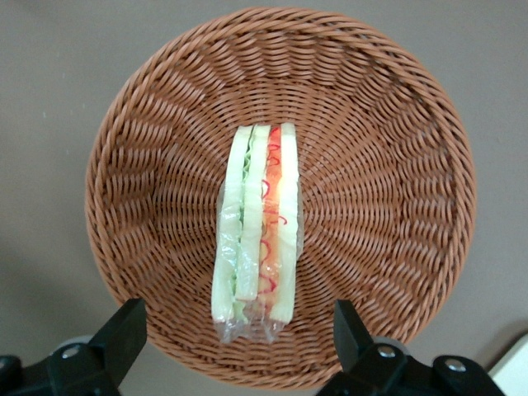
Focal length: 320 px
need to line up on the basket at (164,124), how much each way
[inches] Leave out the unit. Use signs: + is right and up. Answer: [-2.7, +3.9]
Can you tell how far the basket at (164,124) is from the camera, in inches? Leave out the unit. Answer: 10.2
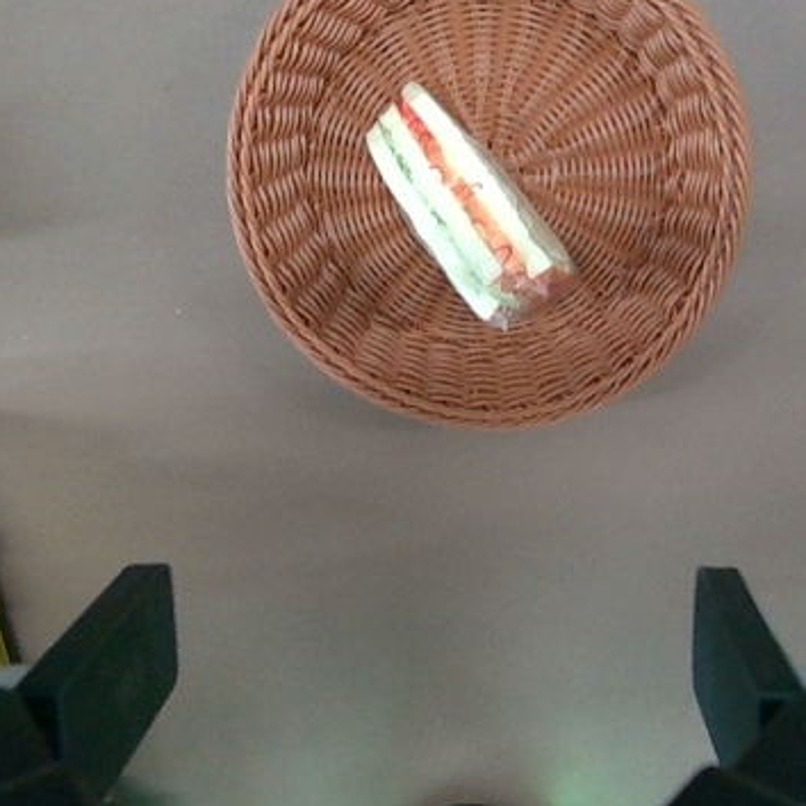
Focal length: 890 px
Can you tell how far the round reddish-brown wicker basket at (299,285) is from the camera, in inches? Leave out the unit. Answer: 20.6
